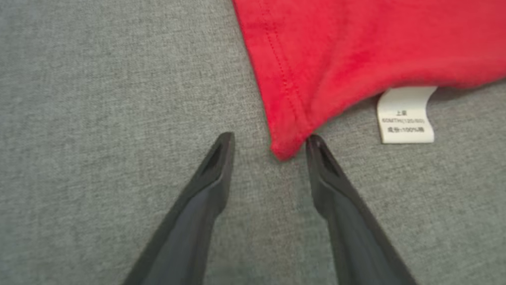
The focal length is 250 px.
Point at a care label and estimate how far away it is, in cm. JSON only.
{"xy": [404, 116], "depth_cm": 11.4}
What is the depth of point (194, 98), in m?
0.11
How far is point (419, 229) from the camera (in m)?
0.10
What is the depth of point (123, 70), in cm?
11.5
